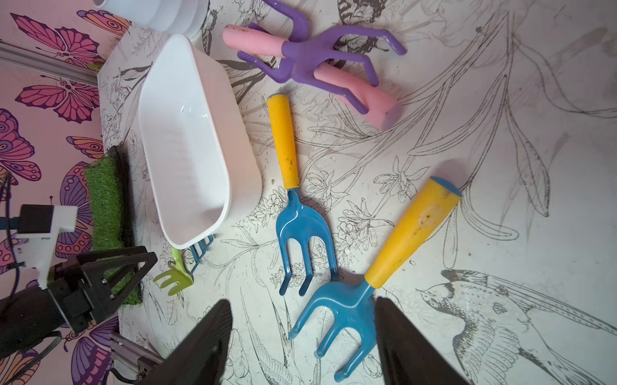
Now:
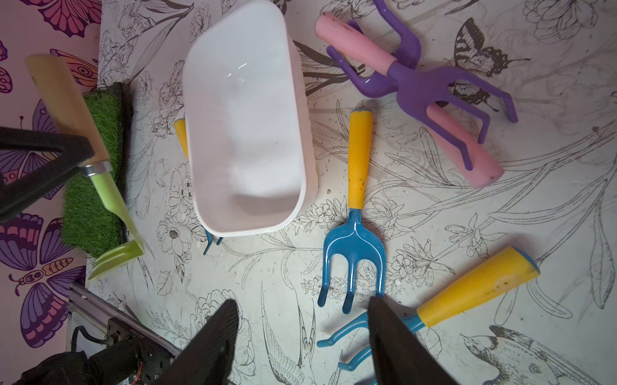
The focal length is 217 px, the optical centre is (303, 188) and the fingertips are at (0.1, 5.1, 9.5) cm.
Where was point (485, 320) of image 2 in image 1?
[435, 266]
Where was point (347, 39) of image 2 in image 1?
[246, 39]
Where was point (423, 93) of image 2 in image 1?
[310, 59]
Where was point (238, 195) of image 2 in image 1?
[207, 210]
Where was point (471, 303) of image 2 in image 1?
[406, 249]
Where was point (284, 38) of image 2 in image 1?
[192, 60]
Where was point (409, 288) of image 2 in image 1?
[358, 254]
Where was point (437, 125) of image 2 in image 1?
[321, 82]
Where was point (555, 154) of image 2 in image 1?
[450, 69]
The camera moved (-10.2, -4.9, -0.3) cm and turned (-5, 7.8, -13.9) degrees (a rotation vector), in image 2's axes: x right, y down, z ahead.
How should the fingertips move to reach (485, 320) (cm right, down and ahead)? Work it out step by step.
Match in image 1: (435, 266)
Lens distortion: small
Corrected for the turn = (435, 266) rotated by (5, -7.8, 13.9) degrees = (377, 264)
Parallax in x = 377 - 485 = -108 px
Pixels from centre = 377 - 303 = 74 px
Depth = (focal length * move right - pixels from centre * move ahead) / parallax = (217 * (-10.2) - 74 * (-0.3)) / (-108) = (-2213.4 - (-22.2)) / (-108) = -2191.2 / (-108) = 20.3 cm
Right of the camera ≈ 17.1 cm
Down from the camera ≈ 11.5 cm
From the fingertips = (right, down, depth) - fingertips = (17.1, 11.5, 20.3) - (0.1, 5.1, 9.5) = (17.0, 6.4, 10.8) cm
Would the fingertips close on that exact spot? no
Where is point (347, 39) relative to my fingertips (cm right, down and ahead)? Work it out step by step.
Match in image 1: (246, 39)
Lens distortion: small
Corrected for the turn = (246, 39) rotated by (5, -7.8, 13.9) degrees = (253, -11)
Parallax in x = 253 - 347 = -94 px
Pixels from centre = 253 - 303 = -50 px
Depth = (focal length * move right - pixels from centre * move ahead) / parallax = (217 * (-10.2) - (-50) * (-0.3)) / (-94) = (-2213.4 - 15) / (-94) = -2228.4 / (-94) = 23.7 cm
Right of the camera ≈ 4.9 cm
Down from the camera ≈ -15.2 cm
From the fingertips = (right, down, depth) - fingertips = (4.9, -15.2, 23.7) - (0.1, 5.1, 9.5) = (4.8, -20.3, 14.2) cm
Would the fingertips close on that exact spot? no
